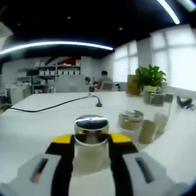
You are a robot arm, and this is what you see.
Depth of pixel x=23, y=86 from the viewer? Give it in m.
Depth: 2.36 meters.
Depth estimate for pixel x=36, y=54, please. Give it in m.
The camera is 3.65 meters from pixel x=36, y=54.
what depth is pixel x=82, y=85 at
Give it in m.
I'd estimate 1.38 meters.
